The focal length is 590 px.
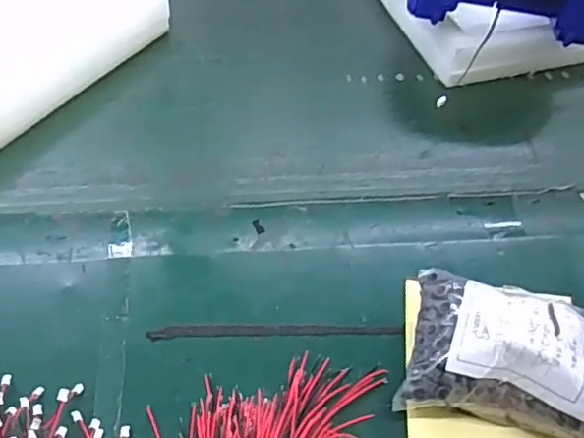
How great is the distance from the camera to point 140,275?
450 mm

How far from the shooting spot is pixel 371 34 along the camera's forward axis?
2.628 ft

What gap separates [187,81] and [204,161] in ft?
0.377

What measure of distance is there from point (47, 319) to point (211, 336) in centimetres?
12.3

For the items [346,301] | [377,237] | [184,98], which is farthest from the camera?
[184,98]

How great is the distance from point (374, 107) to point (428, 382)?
32.3 centimetres

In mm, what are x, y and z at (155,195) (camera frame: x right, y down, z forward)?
(-121, -20, 513)

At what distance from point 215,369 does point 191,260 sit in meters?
0.100

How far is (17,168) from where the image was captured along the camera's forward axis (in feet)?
1.730

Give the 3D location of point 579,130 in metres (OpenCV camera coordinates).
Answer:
(0.266, -0.080, 0.591)

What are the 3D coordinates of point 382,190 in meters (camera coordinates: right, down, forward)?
(0.077, -0.023, 0.530)

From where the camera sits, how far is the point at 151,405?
1.236 ft

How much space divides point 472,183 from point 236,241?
0.216m

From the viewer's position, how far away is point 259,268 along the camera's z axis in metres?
0.464

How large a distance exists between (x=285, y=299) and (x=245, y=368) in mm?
67

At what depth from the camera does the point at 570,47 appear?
59.4 cm

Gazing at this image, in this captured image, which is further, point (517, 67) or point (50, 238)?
point (517, 67)

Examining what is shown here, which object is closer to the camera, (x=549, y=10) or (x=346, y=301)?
(x=346, y=301)

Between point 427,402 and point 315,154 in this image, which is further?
point 315,154

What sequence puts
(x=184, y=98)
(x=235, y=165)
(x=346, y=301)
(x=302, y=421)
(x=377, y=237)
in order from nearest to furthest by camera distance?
(x=302, y=421), (x=346, y=301), (x=377, y=237), (x=235, y=165), (x=184, y=98)

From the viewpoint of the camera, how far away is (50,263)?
45.2cm

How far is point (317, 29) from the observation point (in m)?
0.832

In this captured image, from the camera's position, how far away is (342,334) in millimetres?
425
